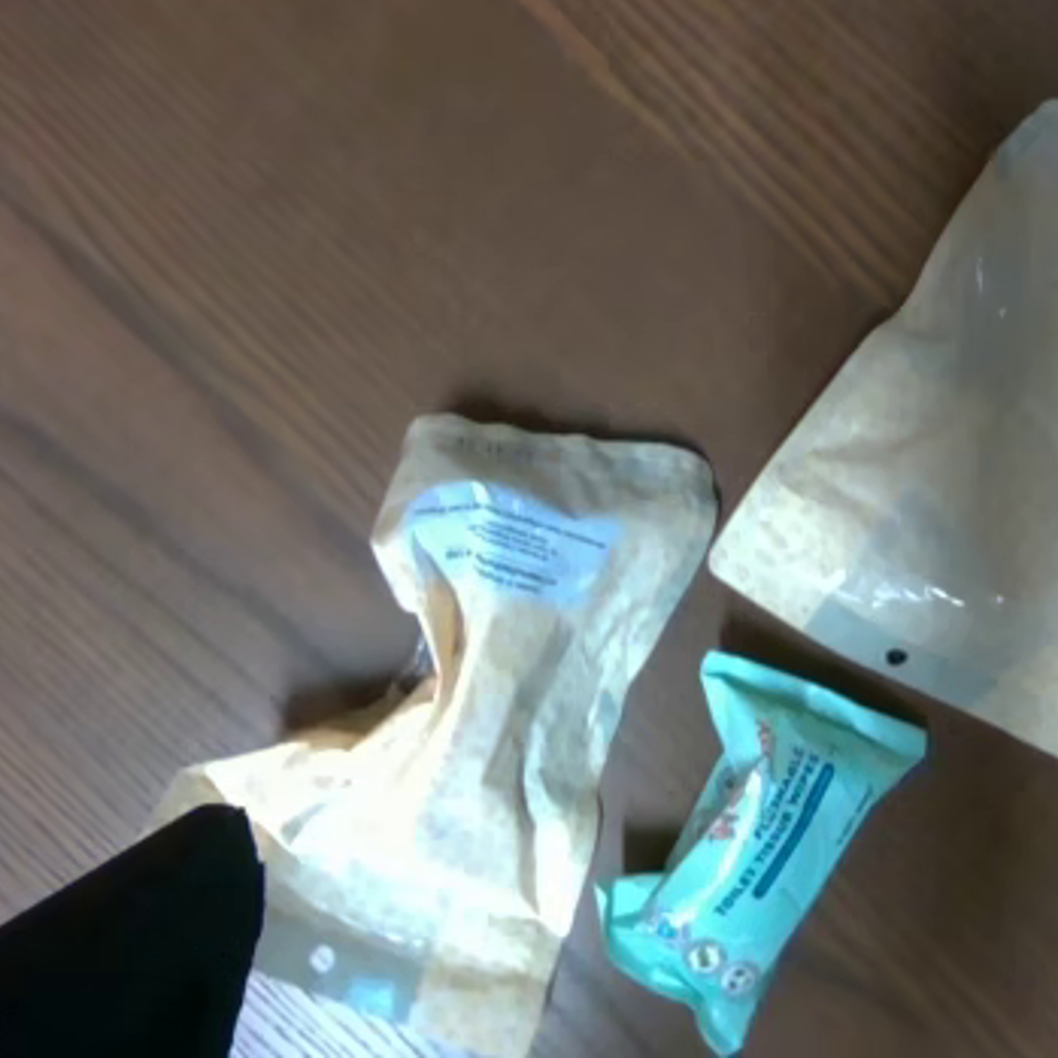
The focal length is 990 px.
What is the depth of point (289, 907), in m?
0.34
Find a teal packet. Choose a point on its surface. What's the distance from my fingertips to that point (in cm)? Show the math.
Where the fingertips would meet: pixel (606, 862), depth ≈ 9.5 cm
Teal packet: pixel (701, 920), depth ≈ 32.3 cm
Ahead = object depth - fingertip depth = 32.3 - 9.5 = 22.8 cm
Right of the fingertips ≈ 2.9 cm
Down from the fingertips ≈ 10.0 cm
Straight-line distance = √(ahead² + right² + down²) = √(22.8² + 2.9² + 10.0²) = 25.1 cm
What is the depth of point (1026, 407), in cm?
33.6
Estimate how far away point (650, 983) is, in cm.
33.9
